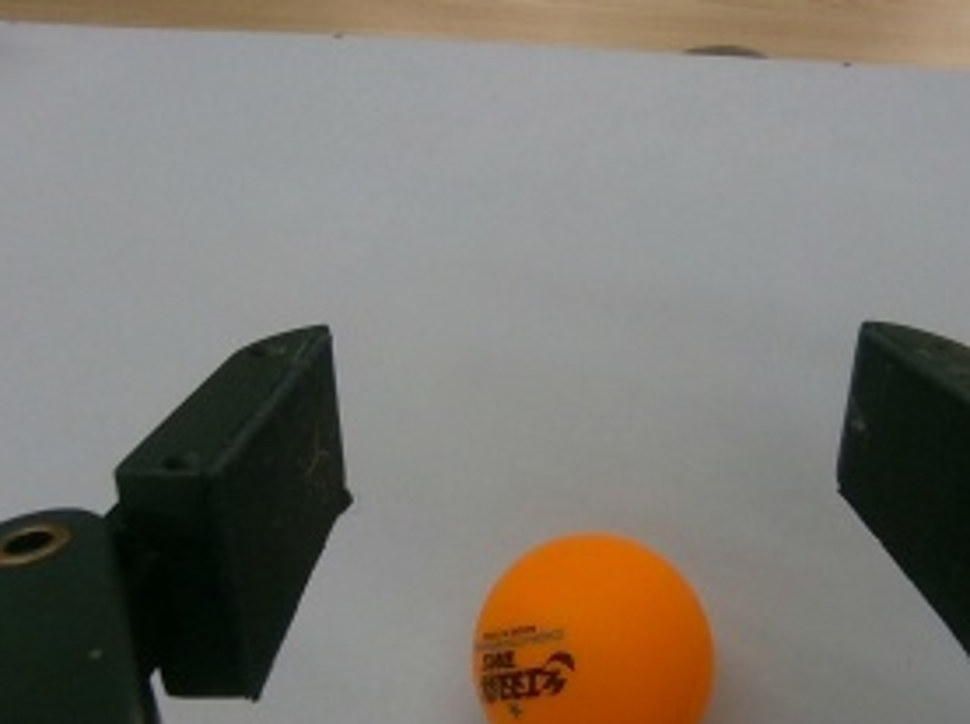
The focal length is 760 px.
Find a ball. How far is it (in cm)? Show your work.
Location: (593, 645)
Edges: (474, 659), (712, 659)
Size in the image = 712 - 474 = 238 px
True size ≈ 3.7 cm
Depth = focal length * true size / size in the image = 760 * 3.7 / 238 = 11.8 cm
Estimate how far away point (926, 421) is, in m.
0.086
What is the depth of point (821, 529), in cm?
15.3
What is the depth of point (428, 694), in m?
0.145
